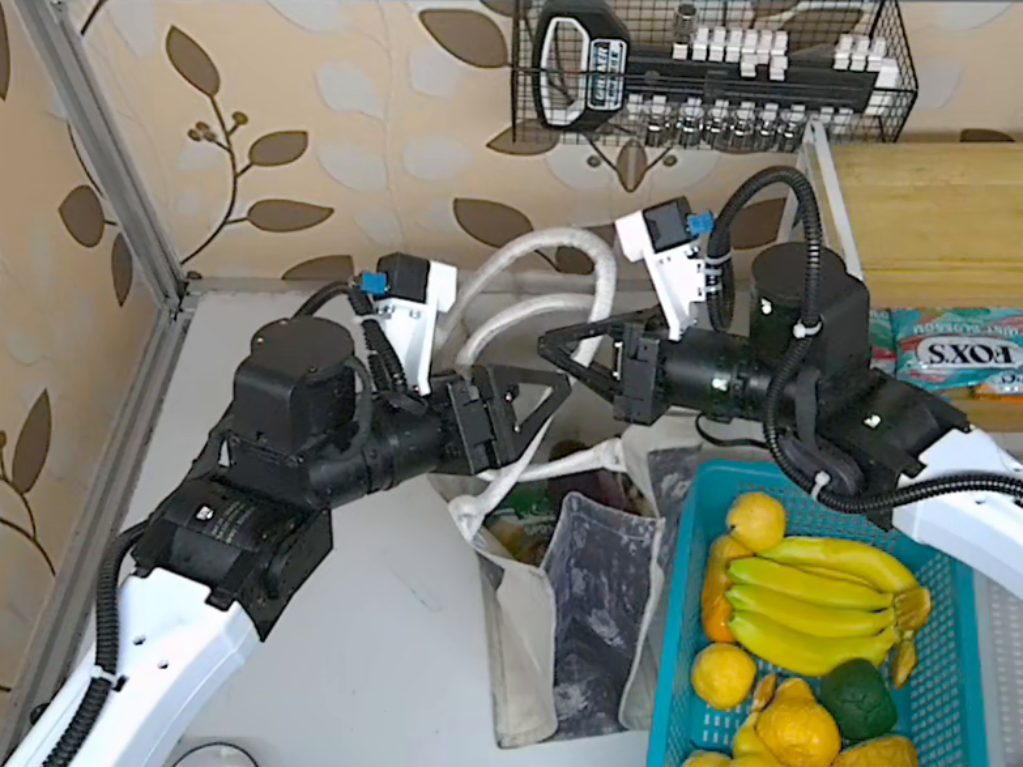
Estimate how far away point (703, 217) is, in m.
0.64
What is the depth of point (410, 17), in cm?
98.2
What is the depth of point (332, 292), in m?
0.65
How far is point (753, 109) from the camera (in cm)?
87.7
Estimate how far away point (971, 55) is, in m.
1.02
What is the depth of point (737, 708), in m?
0.88
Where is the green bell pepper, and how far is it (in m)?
(857, 691), 0.833 m
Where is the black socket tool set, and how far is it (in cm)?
(723, 88), 84.9 cm
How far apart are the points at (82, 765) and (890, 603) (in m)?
0.69
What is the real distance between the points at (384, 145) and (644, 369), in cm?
60.0
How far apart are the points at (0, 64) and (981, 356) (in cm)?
97.6
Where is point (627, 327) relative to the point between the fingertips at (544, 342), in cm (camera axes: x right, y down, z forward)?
5.8, -0.8, -5.3
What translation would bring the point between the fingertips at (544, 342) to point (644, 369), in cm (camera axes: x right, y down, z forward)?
6.8, 2.0, -7.5
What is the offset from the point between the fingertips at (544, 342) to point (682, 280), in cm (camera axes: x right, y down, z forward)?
9.5, -4.0, -5.5
